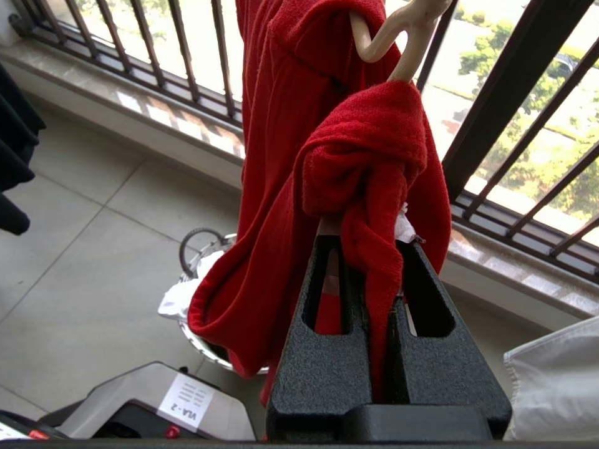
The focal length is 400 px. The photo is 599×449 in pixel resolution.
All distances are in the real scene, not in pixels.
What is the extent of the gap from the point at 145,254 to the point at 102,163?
1.443 ft

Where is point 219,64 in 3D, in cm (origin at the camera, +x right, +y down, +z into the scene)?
(-21.8, -44.2, 112.8)

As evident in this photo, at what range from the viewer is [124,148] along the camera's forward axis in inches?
63.88

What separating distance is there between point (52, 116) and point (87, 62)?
407 millimetres

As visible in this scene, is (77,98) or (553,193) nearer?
(553,193)

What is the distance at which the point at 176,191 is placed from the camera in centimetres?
153.7

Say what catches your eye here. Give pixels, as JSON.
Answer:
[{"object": "garment", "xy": [326, 156]}]

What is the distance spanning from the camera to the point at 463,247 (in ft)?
3.608

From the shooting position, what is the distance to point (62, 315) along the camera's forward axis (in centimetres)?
131.8

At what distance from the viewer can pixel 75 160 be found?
1594 millimetres

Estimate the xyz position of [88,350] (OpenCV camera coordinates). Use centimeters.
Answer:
(-64.0, 38.4, 126.8)

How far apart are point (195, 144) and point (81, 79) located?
480 mm

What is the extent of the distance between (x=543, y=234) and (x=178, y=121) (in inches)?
45.78

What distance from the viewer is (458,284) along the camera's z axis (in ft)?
3.983

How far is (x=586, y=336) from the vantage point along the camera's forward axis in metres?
0.617

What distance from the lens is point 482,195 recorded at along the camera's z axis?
40.40 inches

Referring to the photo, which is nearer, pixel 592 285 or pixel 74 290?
pixel 592 285
